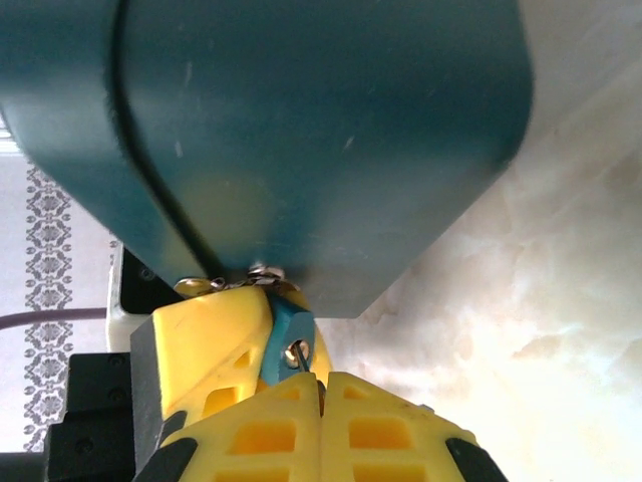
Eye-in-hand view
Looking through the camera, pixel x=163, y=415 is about eleven centimetres away.
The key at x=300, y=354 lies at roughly eleven centimetres from the camera.
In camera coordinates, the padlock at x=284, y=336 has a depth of eleven centimetres.
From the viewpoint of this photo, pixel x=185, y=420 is eleven centimetres away.
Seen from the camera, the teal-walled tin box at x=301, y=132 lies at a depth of six centimetres.
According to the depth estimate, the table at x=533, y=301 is thirteen centimetres from the camera.
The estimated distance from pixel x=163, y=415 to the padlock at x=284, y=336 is four centimetres.
